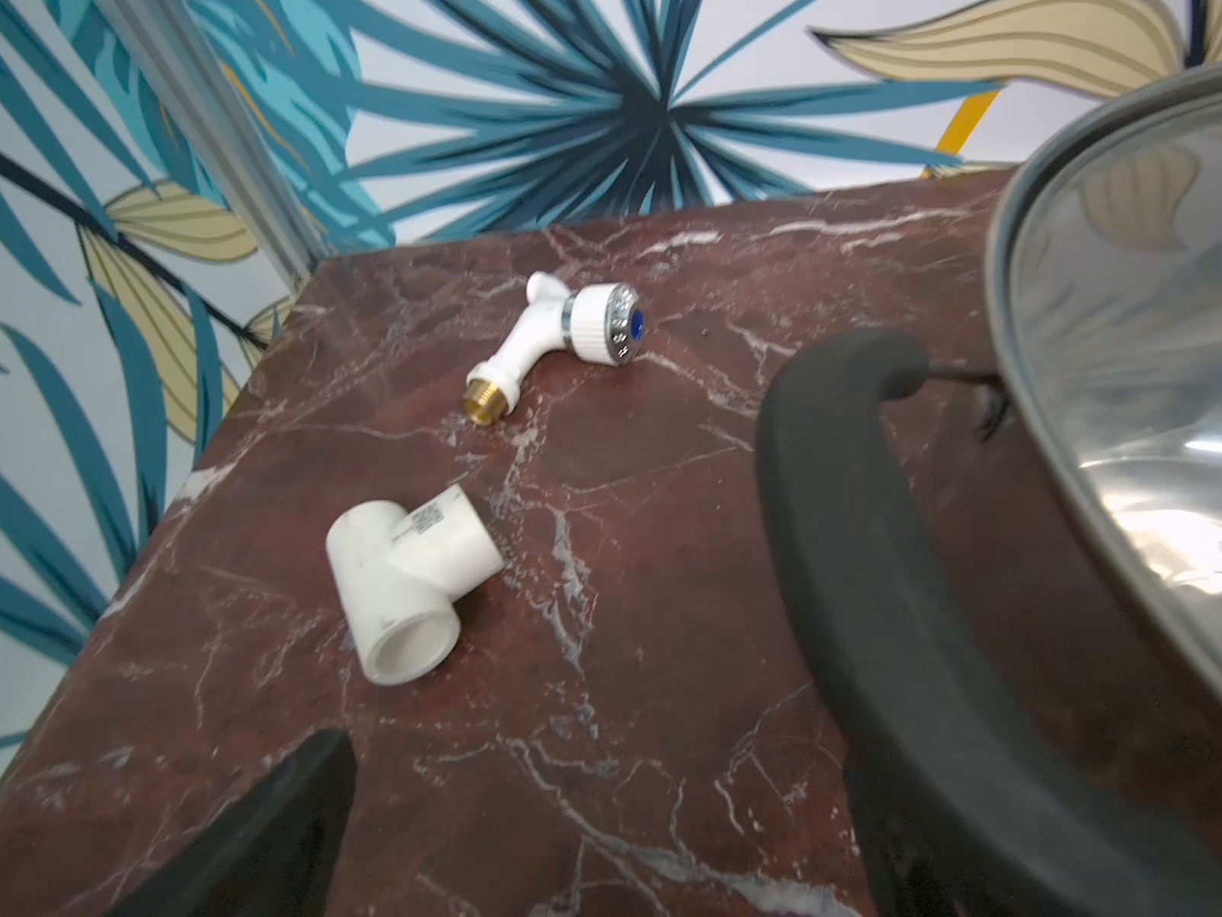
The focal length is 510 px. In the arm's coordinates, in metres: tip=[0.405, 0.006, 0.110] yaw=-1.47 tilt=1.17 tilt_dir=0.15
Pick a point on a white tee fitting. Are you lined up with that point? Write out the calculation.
White tee fitting: pixel (403, 588)
Spot straight below the gripper: (629, 818)
Gap right in the picture ~ -0.076 m
Gap up in the picture ~ 0.061 m
Picture right, in the arm's axes = (cos(yaw), sin(yaw)) = (cos(-1.47), sin(-1.47)) = (0.101, -0.995)
Picture up, in the arm's axes = (-sin(yaw), cos(yaw)) = (0.995, 0.101)
Move = gap right * picture right + gap up * picture up = -0.076 * (0.101, -0.995) + 0.061 * (0.995, 0.101) = (0.053, 0.082) m
Target = tip + move = (0.405, 0.006) + (0.053, 0.082) = (0.458, 0.088) m
Distance to move = sqrt(0.053**2 + 0.082**2) = 0.098 m
Lined up (within 0.02 m)? 0.098 >= 0.02, so no
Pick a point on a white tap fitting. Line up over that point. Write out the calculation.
White tap fitting: pixel (563, 334)
Spot straight below the gripper: (629, 818)
Gap right in the picture ~ -0.026 m
Gap up in the picture ~ 0.201 m
Picture right, in the arm's axes = (cos(yaw), sin(yaw)) = (cos(-1.47), sin(-1.47)) = (0.101, -0.995)
Picture up, in the arm's axes = (-sin(yaw), cos(yaw)) = (0.995, 0.101)
Move = gap right * picture right + gap up * picture up = -0.026 * (0.101, -0.995) + 0.201 * (0.995, 0.101) = (0.197, 0.046) m
Target = tip + move = (0.405, 0.006) + (0.197, 0.046) = (0.602, 0.052) m
Distance to move = sqrt(0.197**2 + 0.046**2) = 0.202 m
Lined up to begin with (within 0.02 m)? 0.202 >= 0.02, so no
